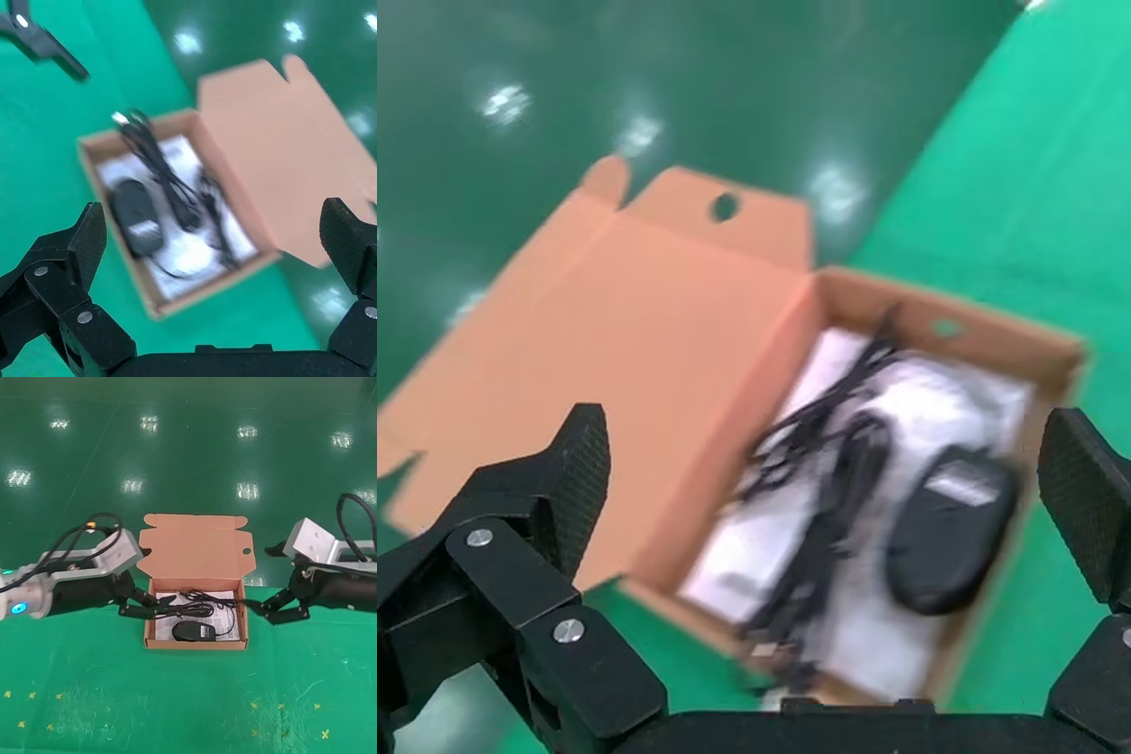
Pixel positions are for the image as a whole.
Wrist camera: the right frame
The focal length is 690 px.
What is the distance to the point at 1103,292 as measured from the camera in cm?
41.7

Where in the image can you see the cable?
(822, 495)

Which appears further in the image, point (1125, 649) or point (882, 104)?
point (882, 104)

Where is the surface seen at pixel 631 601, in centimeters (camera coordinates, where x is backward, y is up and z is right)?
(-40.8, -13.3, -7.3)

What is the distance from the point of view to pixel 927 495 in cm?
35.4

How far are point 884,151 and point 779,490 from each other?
0.945 feet

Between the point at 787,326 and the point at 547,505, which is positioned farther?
the point at 787,326

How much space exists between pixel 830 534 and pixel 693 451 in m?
0.09

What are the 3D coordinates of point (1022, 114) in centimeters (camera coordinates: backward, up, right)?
(-51.1, 20.0, 20.4)

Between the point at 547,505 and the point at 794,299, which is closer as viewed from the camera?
the point at 547,505

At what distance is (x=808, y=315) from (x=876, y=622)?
189mm

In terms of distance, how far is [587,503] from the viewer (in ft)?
0.46

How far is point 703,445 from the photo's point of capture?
0.39m

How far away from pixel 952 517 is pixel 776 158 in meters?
0.34

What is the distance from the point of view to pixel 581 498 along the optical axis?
5.45 inches

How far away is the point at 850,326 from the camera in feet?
1.45

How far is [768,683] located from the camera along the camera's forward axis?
0.35 meters

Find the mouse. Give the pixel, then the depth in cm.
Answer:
(952,526), 34.2 cm

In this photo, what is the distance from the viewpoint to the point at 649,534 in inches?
14.82
